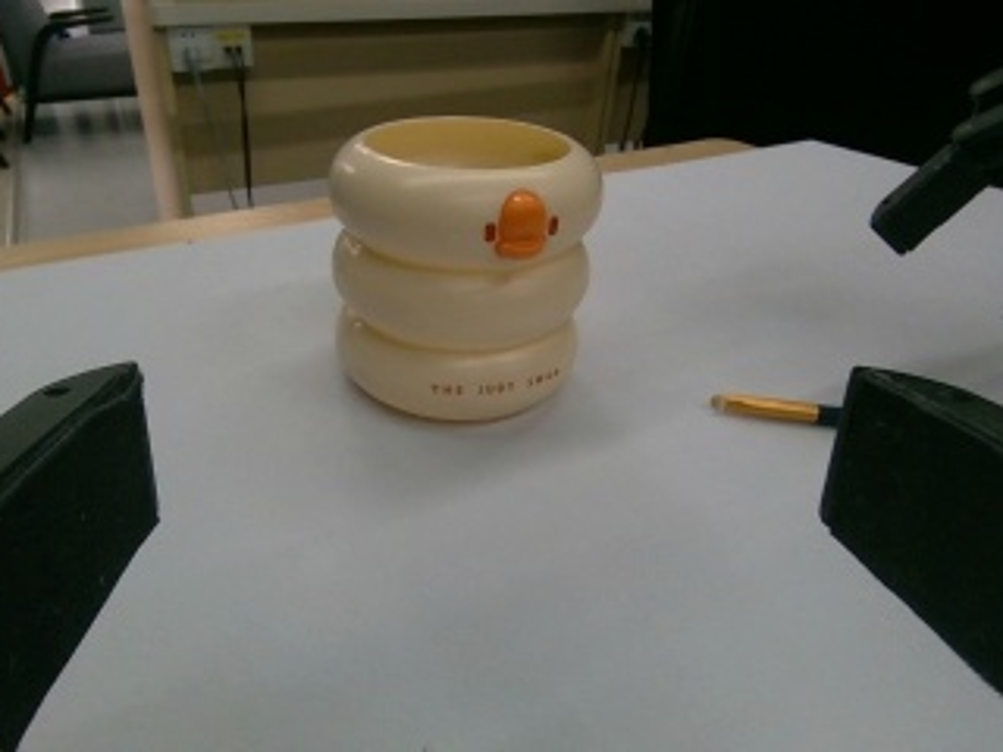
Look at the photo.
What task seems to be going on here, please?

A robot gripper seems to be getting ready to handle the items on the table, though the exact task isn't clear.

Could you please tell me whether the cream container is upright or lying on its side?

Upright

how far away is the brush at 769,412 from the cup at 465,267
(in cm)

14.1 cm

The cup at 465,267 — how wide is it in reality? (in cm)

9.6 cm

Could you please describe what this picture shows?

A cream-coloured, ring-shaped container with an orange duck-like bill stands on a white-covered table near a slim gold and dark object, with black gripper fingers at the edges of the view.

